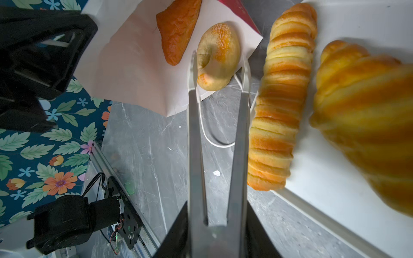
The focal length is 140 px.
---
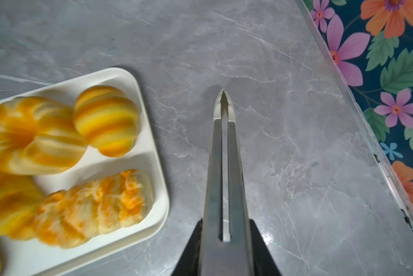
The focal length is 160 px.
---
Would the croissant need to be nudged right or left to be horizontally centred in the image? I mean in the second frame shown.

right

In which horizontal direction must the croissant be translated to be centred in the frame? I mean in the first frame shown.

left

